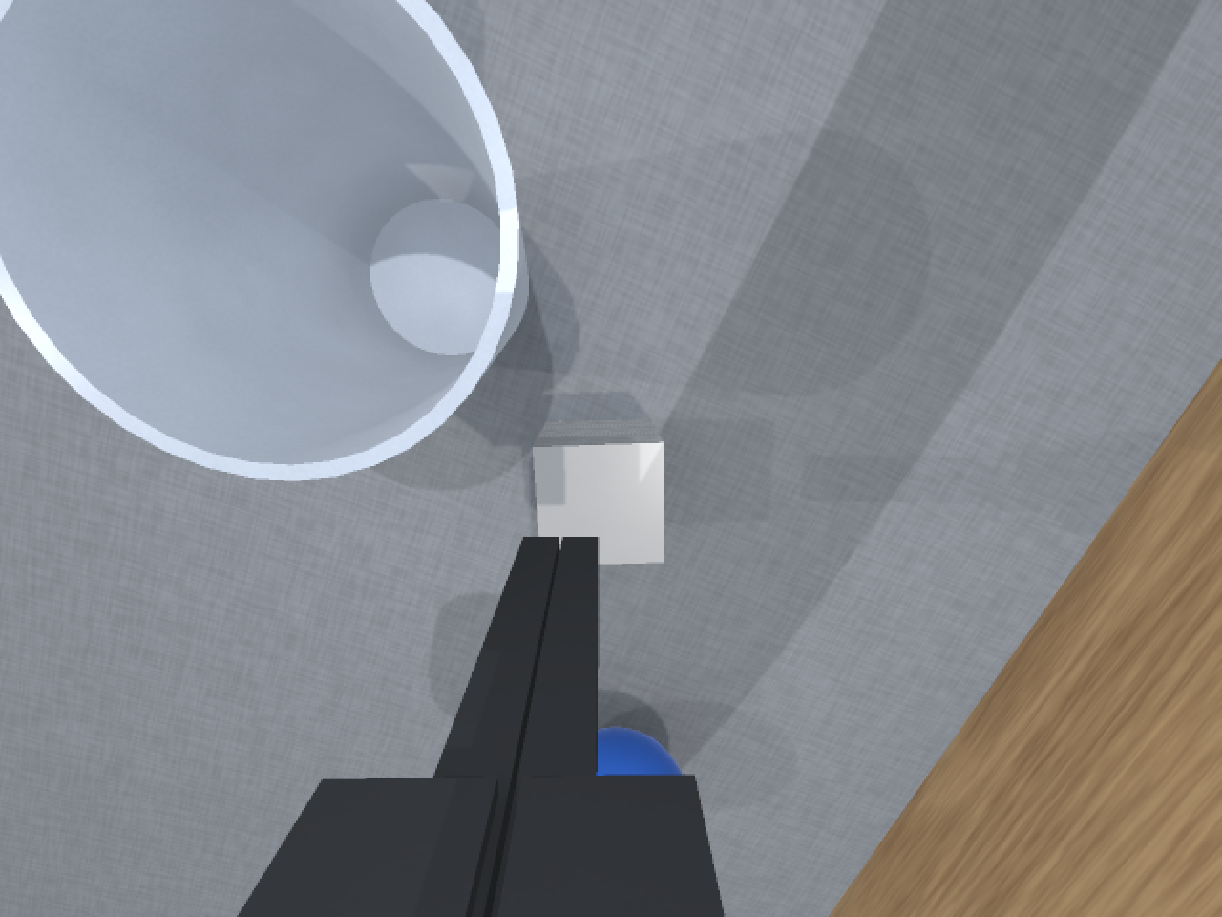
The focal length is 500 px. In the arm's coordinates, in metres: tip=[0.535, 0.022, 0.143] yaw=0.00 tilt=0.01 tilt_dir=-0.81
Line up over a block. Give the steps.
Block: pixel (604, 486)
Spot straight below the gripper: (570, 508)
Gap right in the image ≈ 0.012 m
Gap up in the image ≈ 0.008 m
Image right, in the arm's axes = (cos(yaw), sin(yaw)) = (cos(0.00), sin(0.00)) = (1.000, 0.000)
Image up, in the arm's axes = (-sin(yaw), cos(yaw)) = (0.000, 1.000)
Move = gap right * image right + gap up * image up = 0.012 * (1.000, 0.000) + 0.008 * (0.000, 1.000) = (0.012, 0.008) m
Target = tip + move = (0.535, 0.022) + (0.012, 0.008) = (0.547, 0.030) m
Distance to move = sqrt(0.012^2 + 0.008^2) = 0.014 m
Lined up already (within 0.02 m)? 0.014 < 0.02, so yes
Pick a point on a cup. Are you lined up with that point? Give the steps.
Cup: pixel (256, 222)
Spot straight below the gripper: (570, 508)
Gap right in the image ≈ -0.080 m
Gap up in the image ≈ 0.086 m
Image right, in the arm's axes = (cos(yaw), sin(yaw)) = (cos(0.00), sin(0.00)) = (1.000, 0.000)
Image up, in the arm's axes = (-sin(yaw), cos(yaw)) = (0.000, 1.000)
Move = gap right * image right + gap up * image up = -0.080 * (1.000, 0.000) + 0.086 * (0.000, 1.000) = (-0.080, 0.086) m
Target = tip + move = (0.535, 0.022) + (-0.080, 0.086) = (0.455, 0.108) m
Distance to move = sqrt((-0.080)^2 + 0.086^2) = 0.117 m
Lined up (within 0.02 m)? 0.117 >= 0.02, so no
